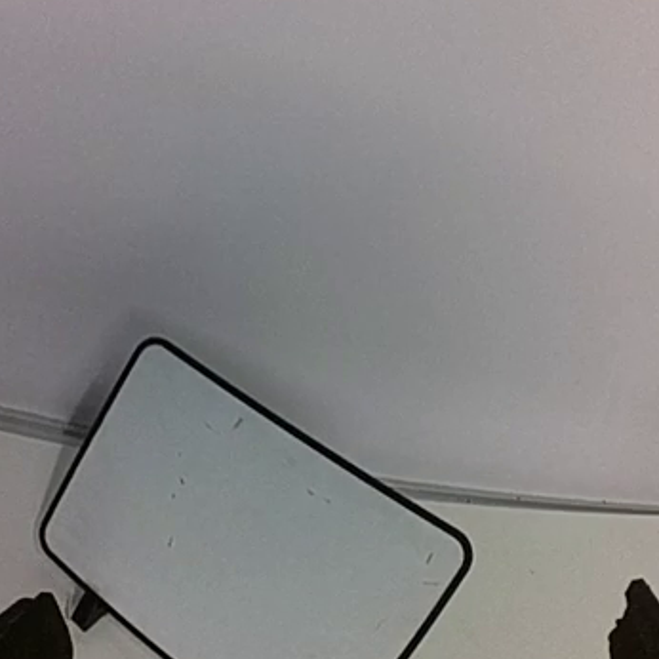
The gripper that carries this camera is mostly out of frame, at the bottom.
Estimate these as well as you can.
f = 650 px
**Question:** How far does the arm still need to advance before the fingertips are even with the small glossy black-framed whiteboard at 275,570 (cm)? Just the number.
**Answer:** 24.9

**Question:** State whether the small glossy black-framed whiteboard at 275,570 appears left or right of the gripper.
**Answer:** left

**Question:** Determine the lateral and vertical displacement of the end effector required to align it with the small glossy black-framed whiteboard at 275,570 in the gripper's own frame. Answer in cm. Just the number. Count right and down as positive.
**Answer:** [-4.9, 26.5]

